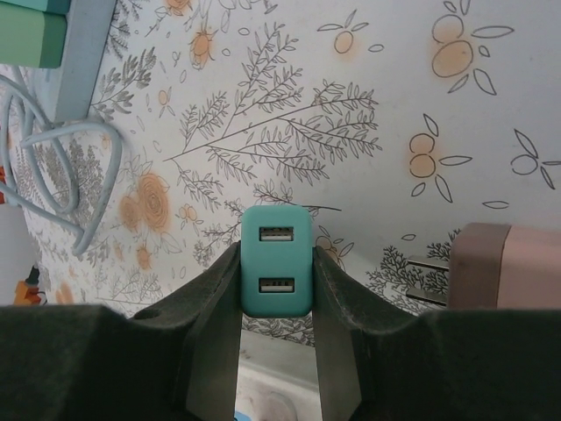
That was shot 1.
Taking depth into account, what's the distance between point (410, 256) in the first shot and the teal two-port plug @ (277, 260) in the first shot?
The real-world distance between point (410, 256) in the first shot and the teal two-port plug @ (277, 260) in the first shot is approximately 5.6 cm.
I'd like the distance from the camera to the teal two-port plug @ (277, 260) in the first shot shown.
Relative to the camera, the teal two-port plug @ (277, 260) in the first shot shown sits at a depth of 12.2 cm.
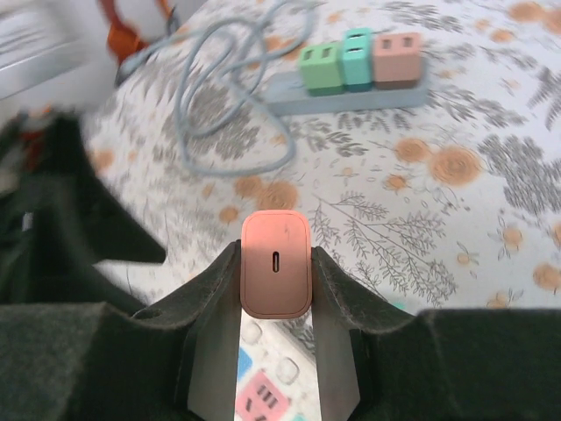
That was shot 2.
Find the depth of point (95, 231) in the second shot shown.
Point (95, 231) in the second shot shown lies at roughly 23.7 cm from the camera.
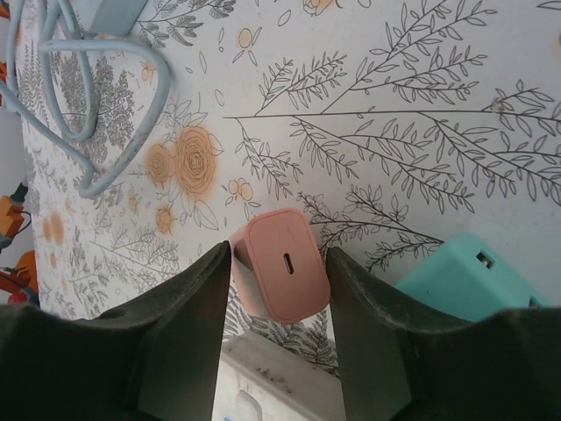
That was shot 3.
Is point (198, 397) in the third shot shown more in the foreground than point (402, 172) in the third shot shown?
yes
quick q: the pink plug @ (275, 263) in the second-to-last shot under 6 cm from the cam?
no
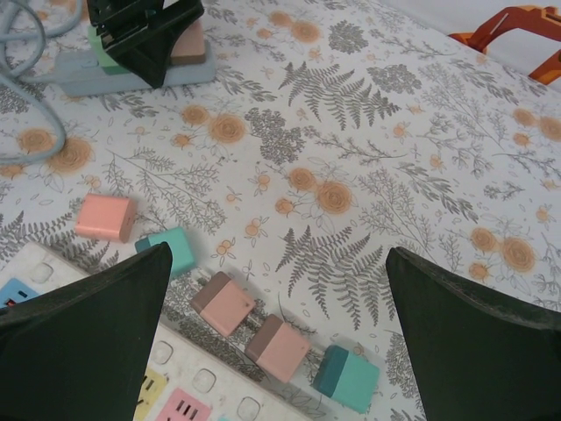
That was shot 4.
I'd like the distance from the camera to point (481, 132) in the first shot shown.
The range from the camera to point (481, 132) in the first shot shown is 11.4 cm.
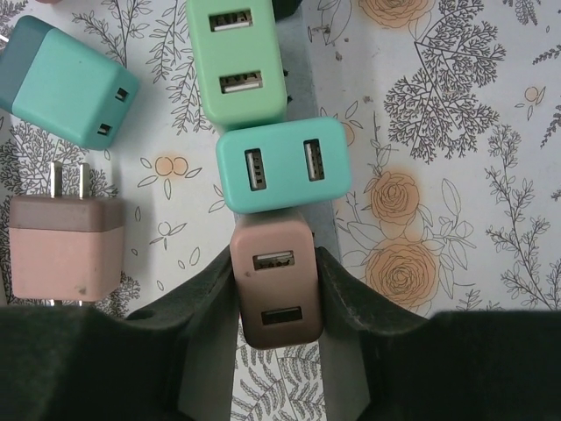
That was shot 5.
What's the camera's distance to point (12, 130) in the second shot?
In camera coordinates, point (12, 130) in the second shot has a depth of 16.5 cm.
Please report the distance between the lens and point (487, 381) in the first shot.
Point (487, 381) in the first shot sits 3.0 cm from the camera.
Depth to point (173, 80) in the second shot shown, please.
Along the camera's viewing axis, point (173, 80) in the second shot shown is 51.3 cm out.
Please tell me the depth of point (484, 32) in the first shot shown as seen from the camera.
The camera is separated from point (484, 32) in the first shot shown by 10.8 cm.
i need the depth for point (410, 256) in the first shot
The camera sees point (410, 256) in the first shot at a depth of 13.8 cm.
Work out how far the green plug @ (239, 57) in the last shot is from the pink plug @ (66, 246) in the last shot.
The pink plug @ (66, 246) in the last shot lies at a distance from the green plug @ (239, 57) in the last shot of about 11.1 cm.
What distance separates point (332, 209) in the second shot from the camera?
Relative to the camera, point (332, 209) in the second shot sits at a depth of 33.8 cm.
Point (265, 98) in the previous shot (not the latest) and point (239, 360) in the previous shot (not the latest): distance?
The straight-line distance between point (265, 98) in the previous shot (not the latest) and point (239, 360) in the previous shot (not the latest) is 29.9 cm.
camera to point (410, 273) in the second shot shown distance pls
Measured from the camera, point (410, 273) in the second shot shown is 28.9 cm away.
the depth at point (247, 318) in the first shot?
The distance between the lens and point (247, 318) in the first shot is 21.2 cm.
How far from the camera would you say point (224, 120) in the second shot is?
Along the camera's viewing axis, point (224, 120) in the second shot is 42.8 cm out.
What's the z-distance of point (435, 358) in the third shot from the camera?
Measured from the camera, point (435, 358) in the third shot is 5.0 cm away.
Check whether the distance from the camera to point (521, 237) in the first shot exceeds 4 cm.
yes
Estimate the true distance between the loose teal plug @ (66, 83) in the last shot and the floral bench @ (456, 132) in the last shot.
A string stretched from the loose teal plug @ (66, 83) in the last shot to the floral bench @ (456, 132) in the last shot would measure 18.6 cm.
